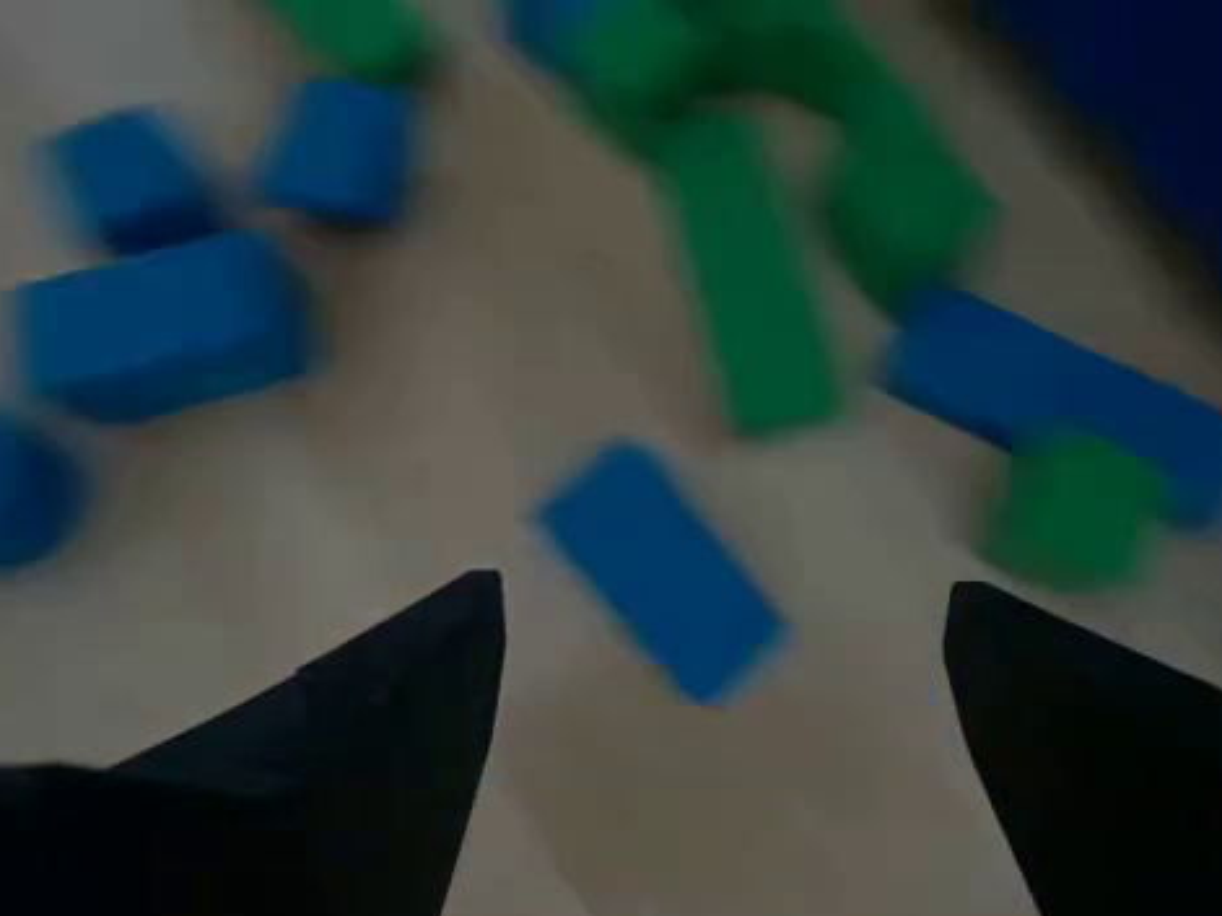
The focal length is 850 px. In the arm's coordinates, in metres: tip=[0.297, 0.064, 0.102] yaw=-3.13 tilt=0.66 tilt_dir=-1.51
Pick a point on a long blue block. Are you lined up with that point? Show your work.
Long blue block: at (623, 522)
Spot straight below the gripper: (705, 665)
Gap right in the picture: about -0.019 m
Gap up in the picture: about 0.031 m
Picture right, in the arm's axes = (cos(yaw), sin(yaw)) = (cos(-3.13), sin(-3.13)) = (-1.000, -0.012)
Picture up, in the arm's axes = (-sin(yaw), cos(yaw)) = (0.012, -1.000)
Move = gap right * picture right + gap up * picture up = -0.019 * (-1.000, -0.012) + 0.031 * (0.012, -1.000) = (0.019, -0.031) m
Target = tip + move = (0.297, 0.064) + (0.019, -0.031) = (0.316, 0.033) m
Length of the move = sqrt(0.019^2 + (-0.031)^2) = 0.036 m
Lined up (within 0.02 m)? 0.036 >= 0.02, so no
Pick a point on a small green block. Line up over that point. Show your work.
Small green block: at (1085, 502)
Spot straight below the gripper: (705, 665)
Gap right in the picture: about 0.086 m
Gap up in the picture: about 0.034 m
Picture right, in the arm's axes = (cos(yaw), sin(yaw)) = (cos(-3.13), sin(-3.13)) = (-1.000, -0.012)
Picture up, in the arm's axes = (-sin(yaw), cos(yaw)) = (0.012, -1.000)
Move = gap right * picture right + gap up * picture up = 0.086 * (-1.000, -0.012) + 0.034 * (0.012, -1.000) = (-0.086, -0.035) m
Target = tip + move = (0.297, 0.064) + (-0.086, -0.035) = (0.211, 0.029) m
Length of the move = sqrt((-0.086)^2 + (-0.035)^2) = 0.093 m
Already lined up (within 0.02 m)? 0.093 >= 0.02, so no
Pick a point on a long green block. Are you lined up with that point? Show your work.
Long green block: at (359, 50)
Spot straight below the gripper: (705, 665)
Gap right in the picture: about -0.096 m
Gap up in the picture: about 0.170 m
Picture right, in the arm's axes = (cos(yaw), sin(yaw)) = (cos(-3.13), sin(-3.13)) = (-1.000, -0.012)
Picture up, in the arm's axes = (-sin(yaw), cos(yaw)) = (0.012, -1.000)
Move = gap right * picture right + gap up * picture up = -0.096 * (-1.000, -0.012) + 0.170 * (0.012, -1.000) = (0.098, -0.169) m
Target = tip + move = (0.297, 0.064) + (0.098, -0.169) = (0.395, -0.105) m
Length of the move = sqrt(0.098^2 + (-0.169)^2) = 0.195 m
Lined up (within 0.02 m)? 0.195 >= 0.02, so no
